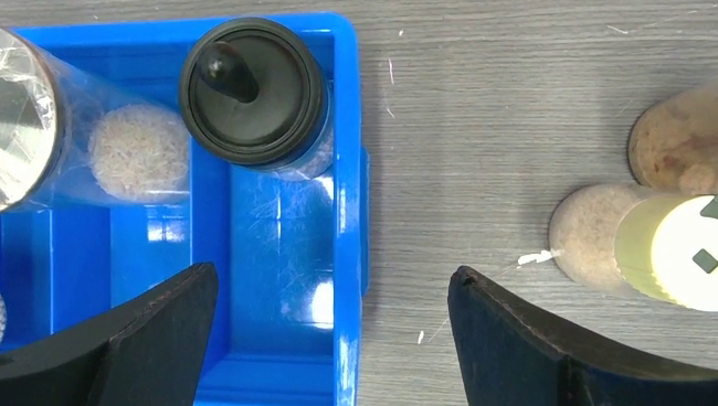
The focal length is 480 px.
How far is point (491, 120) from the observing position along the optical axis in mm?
304

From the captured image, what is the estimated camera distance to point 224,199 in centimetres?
30.3

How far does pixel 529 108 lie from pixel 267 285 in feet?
0.66

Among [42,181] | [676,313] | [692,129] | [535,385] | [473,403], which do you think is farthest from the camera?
[676,313]

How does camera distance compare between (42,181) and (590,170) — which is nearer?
(42,181)

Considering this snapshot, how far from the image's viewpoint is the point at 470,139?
30.5 centimetres

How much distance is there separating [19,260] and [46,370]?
0.32 metres

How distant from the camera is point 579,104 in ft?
0.99

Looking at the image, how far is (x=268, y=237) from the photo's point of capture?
0.31 metres

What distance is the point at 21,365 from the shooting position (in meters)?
0.07

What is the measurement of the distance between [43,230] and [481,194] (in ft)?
0.97

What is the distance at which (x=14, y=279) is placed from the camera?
319mm

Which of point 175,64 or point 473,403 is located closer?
point 473,403

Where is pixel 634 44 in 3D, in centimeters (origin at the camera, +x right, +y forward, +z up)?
(16.7, 29.9, 9.6)

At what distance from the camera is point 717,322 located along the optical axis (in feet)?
0.97

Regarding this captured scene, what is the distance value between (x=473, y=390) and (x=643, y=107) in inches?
9.85

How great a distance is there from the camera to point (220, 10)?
1.038 ft

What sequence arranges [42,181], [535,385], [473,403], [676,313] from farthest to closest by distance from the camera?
[676,313] → [42,181] → [473,403] → [535,385]

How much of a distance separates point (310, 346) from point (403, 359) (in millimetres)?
61

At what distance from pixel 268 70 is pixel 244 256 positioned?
0.15 meters

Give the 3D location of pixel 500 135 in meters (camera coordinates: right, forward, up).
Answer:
(0.088, 0.304, 0.042)

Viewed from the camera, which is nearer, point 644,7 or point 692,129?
point 692,129

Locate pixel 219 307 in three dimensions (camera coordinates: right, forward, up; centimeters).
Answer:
(-8.8, 29.5, -6.6)
